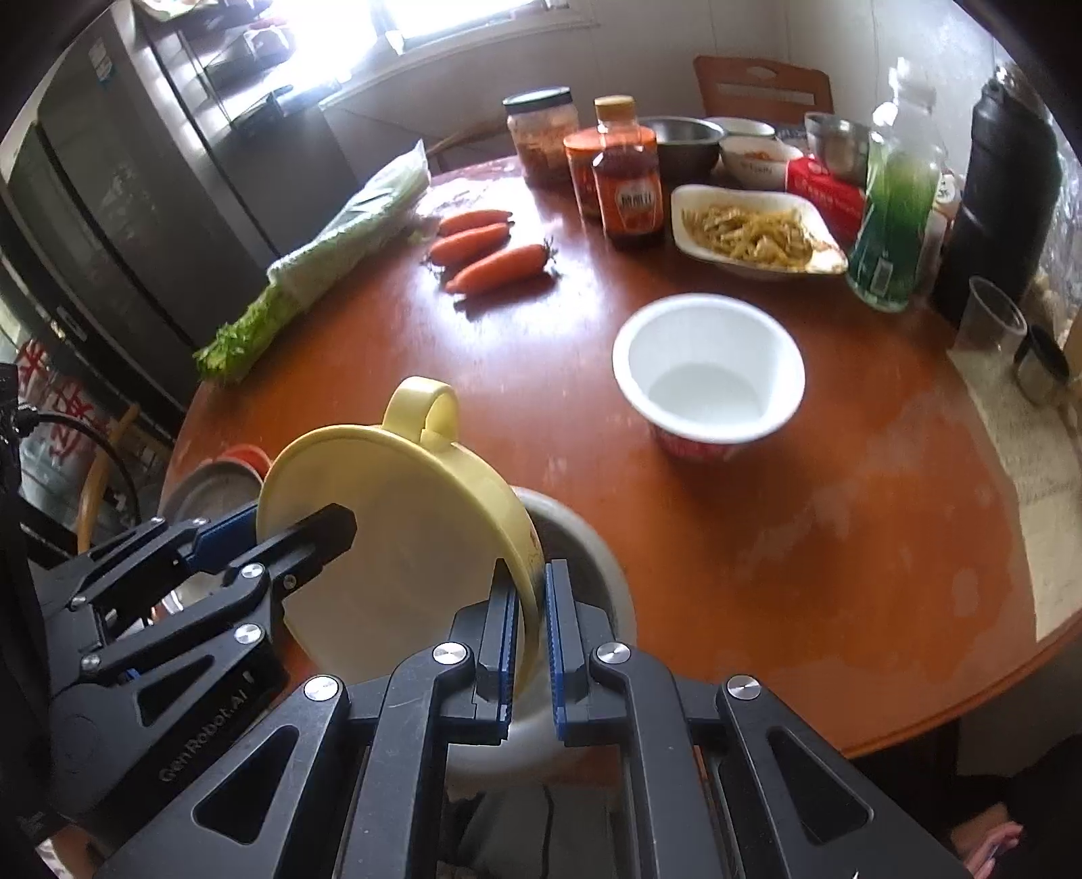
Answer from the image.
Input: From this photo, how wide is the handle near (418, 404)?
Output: 2.1cm
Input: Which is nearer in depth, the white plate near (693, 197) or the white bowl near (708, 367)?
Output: the white bowl
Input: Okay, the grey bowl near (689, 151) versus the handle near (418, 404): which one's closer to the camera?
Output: the handle
